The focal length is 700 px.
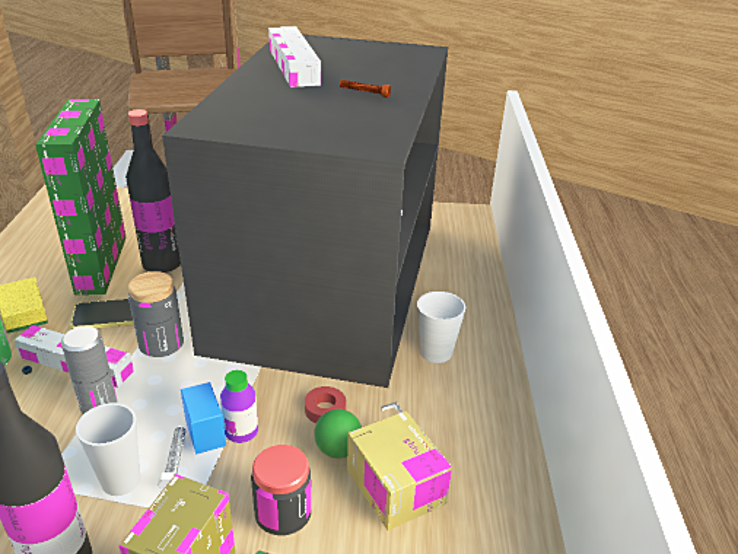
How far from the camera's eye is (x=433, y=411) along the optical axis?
1042 millimetres

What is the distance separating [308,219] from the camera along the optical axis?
0.94m

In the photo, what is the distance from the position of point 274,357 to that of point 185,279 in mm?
184

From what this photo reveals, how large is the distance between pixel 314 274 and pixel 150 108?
1.88m

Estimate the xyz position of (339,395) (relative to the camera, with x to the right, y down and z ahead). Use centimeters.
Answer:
(-4.5, 17.7, 103.6)

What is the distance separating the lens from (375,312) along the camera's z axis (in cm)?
100.2

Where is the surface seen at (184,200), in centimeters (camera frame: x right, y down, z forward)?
(-25.4, -10.5, 96.1)

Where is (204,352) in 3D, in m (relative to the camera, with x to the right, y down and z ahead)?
(-0.263, 0.120, 1.115)

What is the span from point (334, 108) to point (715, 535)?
4.590ft

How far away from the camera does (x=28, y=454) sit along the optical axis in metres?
0.69

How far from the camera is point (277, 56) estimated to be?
1153 mm

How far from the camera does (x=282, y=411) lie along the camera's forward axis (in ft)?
3.38

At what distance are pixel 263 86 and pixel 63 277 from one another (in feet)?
1.80

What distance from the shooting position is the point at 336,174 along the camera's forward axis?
89.2 cm

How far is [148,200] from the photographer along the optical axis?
123.0 centimetres

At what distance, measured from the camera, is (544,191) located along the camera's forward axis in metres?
1.08
